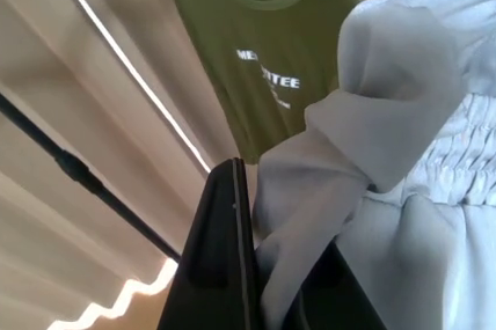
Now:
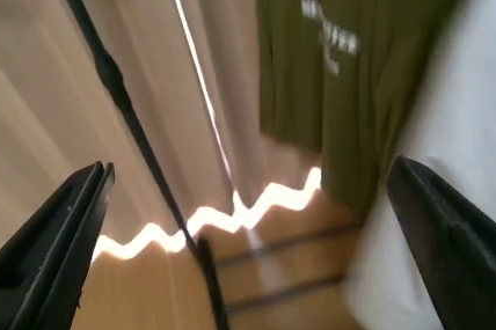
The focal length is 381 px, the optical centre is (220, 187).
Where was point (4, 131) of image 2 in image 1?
[10, 218]
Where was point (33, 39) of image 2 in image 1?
[9, 139]
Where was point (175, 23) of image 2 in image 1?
[133, 88]
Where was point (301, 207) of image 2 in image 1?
hidden
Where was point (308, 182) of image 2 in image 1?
hidden
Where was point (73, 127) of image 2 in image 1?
[70, 199]
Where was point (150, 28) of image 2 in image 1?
[111, 98]
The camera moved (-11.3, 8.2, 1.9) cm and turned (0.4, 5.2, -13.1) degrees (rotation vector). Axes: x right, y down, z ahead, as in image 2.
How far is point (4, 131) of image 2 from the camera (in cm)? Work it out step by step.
Same point in image 1: (10, 218)
Lens distortion: small
With the camera's turn undone = (10, 218) rotated by (-0.4, -5.2, 13.1) degrees = (-39, 167)
Parallax in x = -39 - 4 = -43 px
Pixels from centre = -39 - 220 = -259 px
Depth = (focal length * move right - pixels from centre * move ahead) / parallax = (381 * (-11.3) - (-259) * 1.9) / (-43) = (-4305.3 - (-492.1)) / (-43) = -3813.2 / (-43) = 88.7 cm
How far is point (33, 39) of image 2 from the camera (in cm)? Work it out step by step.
Same point in image 1: (9, 139)
Lens distortion: small
With the camera's turn undone = (9, 139) rotated by (-0.4, -5.2, 13.1) degrees = (-21, 86)
Parallax in x = -21 - 33 = -54 px
Pixels from centre = -21 - 220 = -241 px
Depth = (focal length * move right - pixels from centre * move ahead) / parallax = (381 * (-11.3) - (-241) * 1.9) / (-54) = (-4305.3 - (-457.9)) / (-54) = -3847.4 / (-54) = 71.2 cm
